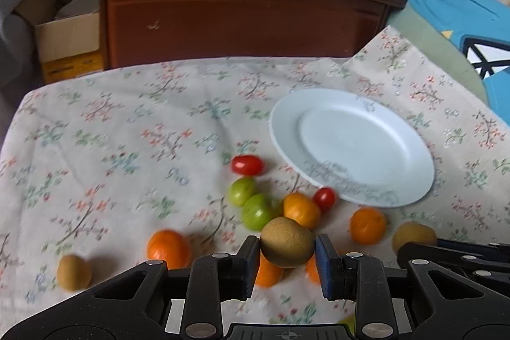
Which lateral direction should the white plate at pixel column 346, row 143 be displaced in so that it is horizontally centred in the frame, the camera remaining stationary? Left
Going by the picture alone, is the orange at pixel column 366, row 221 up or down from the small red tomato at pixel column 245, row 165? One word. Down
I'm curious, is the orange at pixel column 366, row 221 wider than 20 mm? Yes
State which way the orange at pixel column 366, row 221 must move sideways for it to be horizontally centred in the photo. Left
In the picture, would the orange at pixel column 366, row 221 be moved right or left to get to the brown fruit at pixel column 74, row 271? Left
